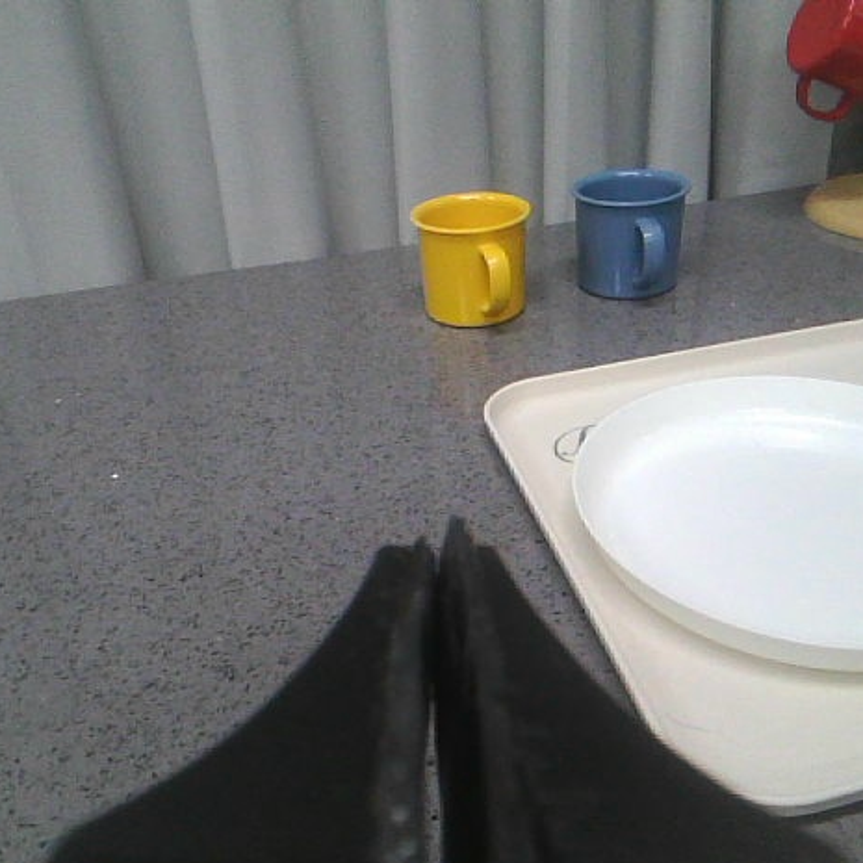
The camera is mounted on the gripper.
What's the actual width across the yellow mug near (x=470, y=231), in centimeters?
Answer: 6.6 cm
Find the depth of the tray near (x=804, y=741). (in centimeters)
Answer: 29.4 cm
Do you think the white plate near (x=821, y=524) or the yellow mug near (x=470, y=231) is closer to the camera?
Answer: the white plate
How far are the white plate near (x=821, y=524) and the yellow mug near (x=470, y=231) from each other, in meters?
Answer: 0.273 m
